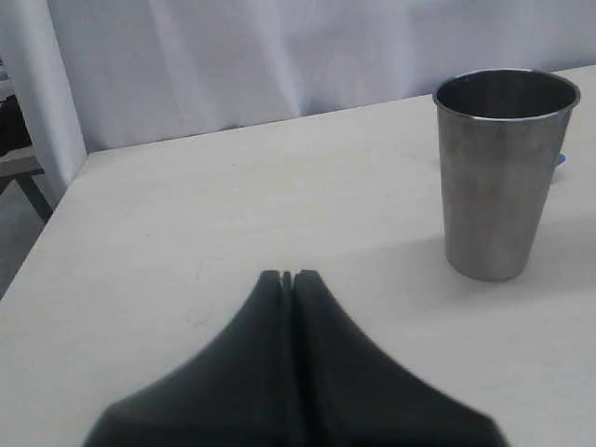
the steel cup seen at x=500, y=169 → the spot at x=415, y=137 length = 0.28 m.
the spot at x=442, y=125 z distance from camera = 0.30 m.
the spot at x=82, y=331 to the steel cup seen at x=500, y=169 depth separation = 0.09 m.
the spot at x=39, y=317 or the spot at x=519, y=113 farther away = The spot at x=39, y=317.
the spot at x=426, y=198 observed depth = 0.46 m.
